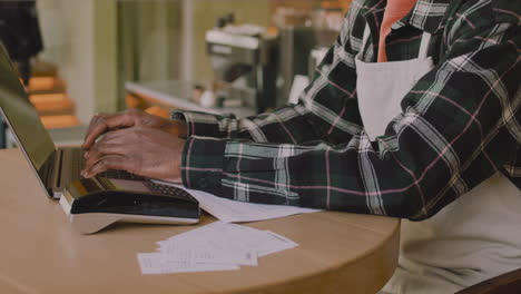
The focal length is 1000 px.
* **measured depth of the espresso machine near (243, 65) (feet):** 13.4
